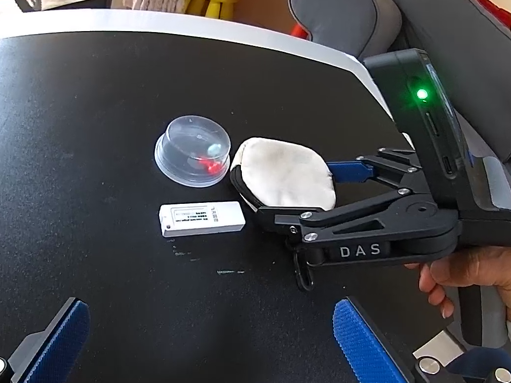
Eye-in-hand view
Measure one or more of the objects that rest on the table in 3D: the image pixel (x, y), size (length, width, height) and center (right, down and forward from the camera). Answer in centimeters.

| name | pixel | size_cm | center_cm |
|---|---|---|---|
| clear plastic container | [192, 151] | [5.2, 5.0, 2.5] | [-4.8, -3.0, 22.5] |

